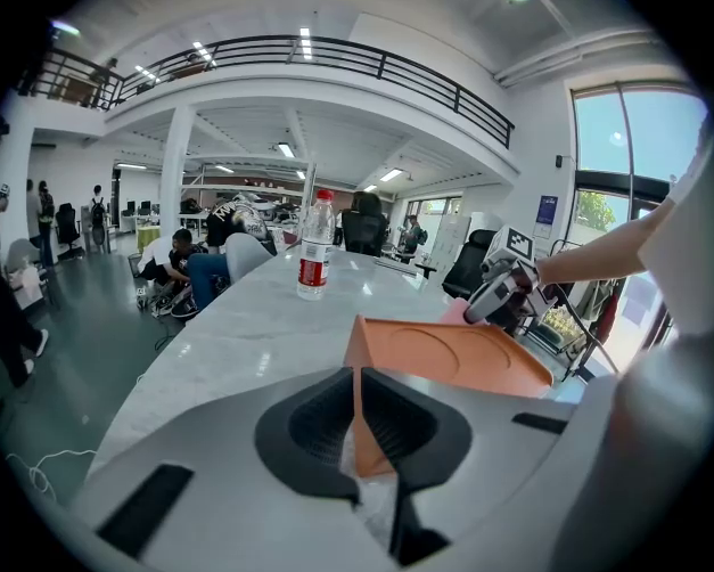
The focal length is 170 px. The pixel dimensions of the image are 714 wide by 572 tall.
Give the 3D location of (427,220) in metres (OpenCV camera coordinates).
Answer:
(1.938, -1.796, 4.364)

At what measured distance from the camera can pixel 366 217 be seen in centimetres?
124.6

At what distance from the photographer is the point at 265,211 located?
1963 millimetres

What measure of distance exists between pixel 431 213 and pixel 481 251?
3476mm

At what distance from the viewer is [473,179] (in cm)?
288.6

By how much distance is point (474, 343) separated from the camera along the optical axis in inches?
7.94

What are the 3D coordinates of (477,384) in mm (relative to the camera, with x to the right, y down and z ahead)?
(118, 96, 135)

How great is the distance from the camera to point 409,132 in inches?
73.56

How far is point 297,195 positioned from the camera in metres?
1.962

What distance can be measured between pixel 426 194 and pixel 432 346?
5.083 metres

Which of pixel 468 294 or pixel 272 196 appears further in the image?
pixel 272 196

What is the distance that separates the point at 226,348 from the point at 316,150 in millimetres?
4632

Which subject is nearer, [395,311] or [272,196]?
[395,311]

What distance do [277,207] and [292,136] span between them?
7.173 ft

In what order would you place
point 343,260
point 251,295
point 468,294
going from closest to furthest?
point 251,295 < point 343,260 < point 468,294

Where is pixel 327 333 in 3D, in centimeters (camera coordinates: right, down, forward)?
(-4.9, 7.9, 27.7)

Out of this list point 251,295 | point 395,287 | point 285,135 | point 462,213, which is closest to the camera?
point 251,295

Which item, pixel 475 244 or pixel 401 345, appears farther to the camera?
pixel 475 244

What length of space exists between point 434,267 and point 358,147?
302.6 cm

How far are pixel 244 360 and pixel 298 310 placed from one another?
148 millimetres

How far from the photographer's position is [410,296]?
519 millimetres

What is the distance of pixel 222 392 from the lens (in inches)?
5.36

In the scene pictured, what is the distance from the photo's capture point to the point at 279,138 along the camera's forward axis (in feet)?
9.203
